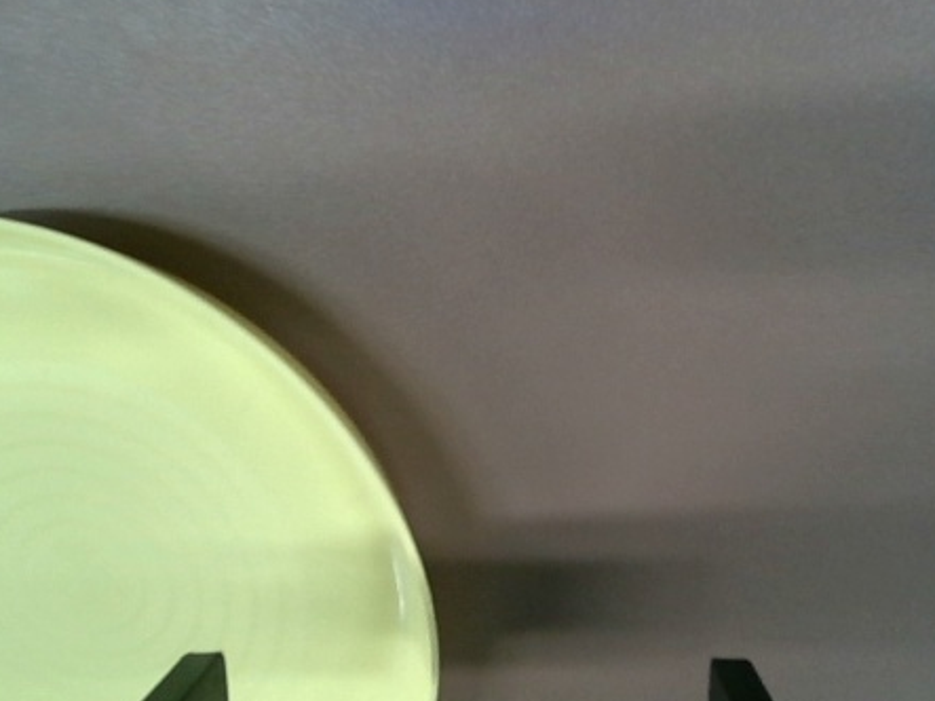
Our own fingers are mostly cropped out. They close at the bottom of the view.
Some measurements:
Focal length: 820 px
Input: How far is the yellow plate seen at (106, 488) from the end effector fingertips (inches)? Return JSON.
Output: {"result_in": 4}
